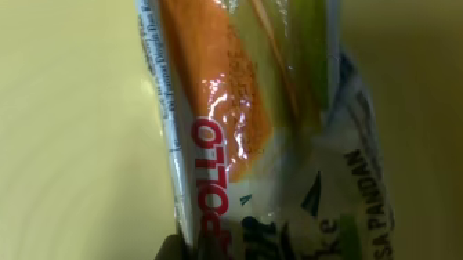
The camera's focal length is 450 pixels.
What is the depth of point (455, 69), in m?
0.111
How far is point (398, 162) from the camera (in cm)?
11.6
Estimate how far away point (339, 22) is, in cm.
10.7
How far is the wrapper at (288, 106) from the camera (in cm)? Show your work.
Physical size ≈ 4.9 cm
Edges: (163, 124), (367, 96)
Size in the image = √((367 − 163)² + (124 − 96)²) = 206 px
Distance from the camera = focal length × physical size ÷ size in the image = 450 × 4.9 ÷ 206 = 10.7 cm
